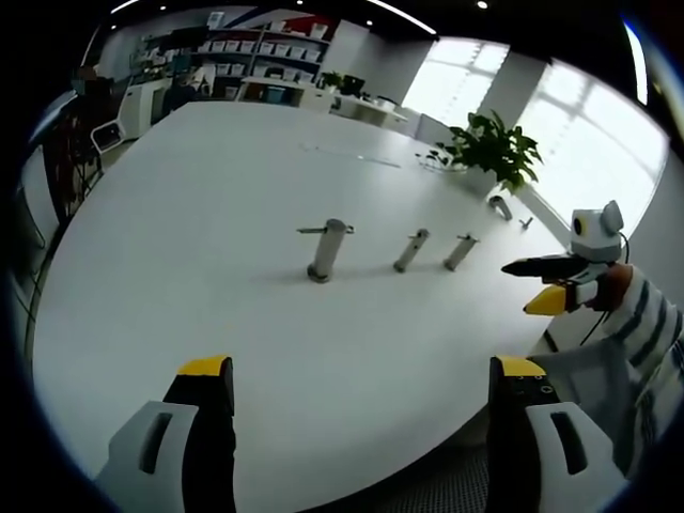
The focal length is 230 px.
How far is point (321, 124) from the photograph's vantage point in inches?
28.01

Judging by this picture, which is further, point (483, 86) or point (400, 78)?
point (400, 78)

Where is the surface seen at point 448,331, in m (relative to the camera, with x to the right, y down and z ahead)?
(0.107, 0.083, 0.239)

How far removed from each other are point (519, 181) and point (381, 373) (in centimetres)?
93.7

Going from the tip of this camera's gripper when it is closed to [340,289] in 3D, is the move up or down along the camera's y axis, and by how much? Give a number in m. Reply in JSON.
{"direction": "up", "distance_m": 0.029}

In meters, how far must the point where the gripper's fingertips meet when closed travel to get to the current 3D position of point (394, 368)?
0.087

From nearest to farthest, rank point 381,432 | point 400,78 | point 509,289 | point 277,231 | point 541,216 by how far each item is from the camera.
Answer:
point 381,432
point 277,231
point 509,289
point 541,216
point 400,78

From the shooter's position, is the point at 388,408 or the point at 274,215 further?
the point at 274,215

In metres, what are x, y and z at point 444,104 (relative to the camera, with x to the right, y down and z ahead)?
(1.387, -2.479, 2.759)

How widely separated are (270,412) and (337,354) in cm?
7.5

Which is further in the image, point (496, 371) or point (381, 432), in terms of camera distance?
point (381, 432)

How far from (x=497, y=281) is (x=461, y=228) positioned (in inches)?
6.02

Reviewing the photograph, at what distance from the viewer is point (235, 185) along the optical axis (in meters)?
0.289

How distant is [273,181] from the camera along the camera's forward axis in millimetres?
329

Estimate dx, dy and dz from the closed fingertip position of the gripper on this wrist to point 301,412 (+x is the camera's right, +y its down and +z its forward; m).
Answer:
(-0.044, 0.053, 0.019)

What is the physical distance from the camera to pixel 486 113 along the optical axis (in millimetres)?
2065

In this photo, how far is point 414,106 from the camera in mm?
3346

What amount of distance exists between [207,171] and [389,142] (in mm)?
752

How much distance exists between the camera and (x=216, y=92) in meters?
3.055

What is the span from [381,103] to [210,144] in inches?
149.64

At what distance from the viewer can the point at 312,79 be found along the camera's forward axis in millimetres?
3768

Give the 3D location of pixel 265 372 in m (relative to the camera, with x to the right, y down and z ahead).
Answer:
(-0.069, 0.085, 0.146)

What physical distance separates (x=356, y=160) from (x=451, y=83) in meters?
3.600

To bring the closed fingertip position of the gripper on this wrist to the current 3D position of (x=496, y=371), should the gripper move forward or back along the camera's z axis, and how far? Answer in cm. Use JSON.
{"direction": "back", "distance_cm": 2.8}

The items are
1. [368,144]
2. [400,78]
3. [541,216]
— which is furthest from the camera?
[400,78]

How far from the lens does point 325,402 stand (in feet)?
0.480

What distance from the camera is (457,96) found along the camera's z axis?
2.499m
